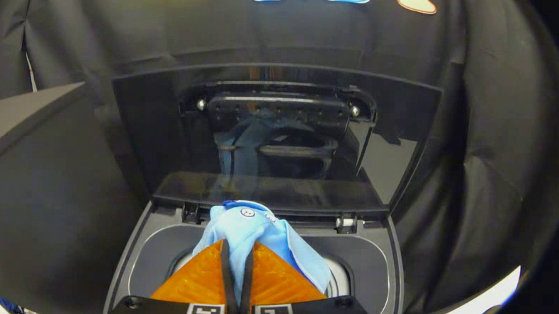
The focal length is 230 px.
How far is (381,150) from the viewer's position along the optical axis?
239mm

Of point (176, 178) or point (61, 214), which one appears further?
point (176, 178)

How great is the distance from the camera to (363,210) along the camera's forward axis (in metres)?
0.296

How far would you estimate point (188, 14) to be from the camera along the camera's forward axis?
0.536m

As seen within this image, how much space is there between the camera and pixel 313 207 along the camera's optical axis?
286 mm

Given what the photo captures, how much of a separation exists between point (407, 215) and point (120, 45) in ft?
4.772

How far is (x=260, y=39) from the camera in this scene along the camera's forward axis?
599mm

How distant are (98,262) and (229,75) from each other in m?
0.309

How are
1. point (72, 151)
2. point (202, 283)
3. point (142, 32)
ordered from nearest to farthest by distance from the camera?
1. point (202, 283)
2. point (72, 151)
3. point (142, 32)

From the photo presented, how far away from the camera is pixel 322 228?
28.3 cm

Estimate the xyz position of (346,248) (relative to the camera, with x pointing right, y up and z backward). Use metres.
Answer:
(0.091, -0.136, -0.273)

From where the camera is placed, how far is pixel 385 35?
1.860 ft

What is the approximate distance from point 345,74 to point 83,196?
32.9 centimetres

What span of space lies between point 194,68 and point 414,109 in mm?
220

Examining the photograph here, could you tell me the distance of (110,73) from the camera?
1.951ft

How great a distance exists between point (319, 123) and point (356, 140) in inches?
1.86

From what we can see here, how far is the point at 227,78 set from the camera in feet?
0.630

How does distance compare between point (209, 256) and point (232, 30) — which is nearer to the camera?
point (209, 256)

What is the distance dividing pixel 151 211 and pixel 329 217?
0.803ft

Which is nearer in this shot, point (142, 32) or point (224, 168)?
point (224, 168)

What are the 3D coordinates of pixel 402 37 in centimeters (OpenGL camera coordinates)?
(40.9, 41.9, -56.5)

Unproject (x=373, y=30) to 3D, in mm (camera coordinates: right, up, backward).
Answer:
(301, 426, -560)

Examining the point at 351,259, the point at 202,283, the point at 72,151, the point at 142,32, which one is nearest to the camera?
the point at 202,283
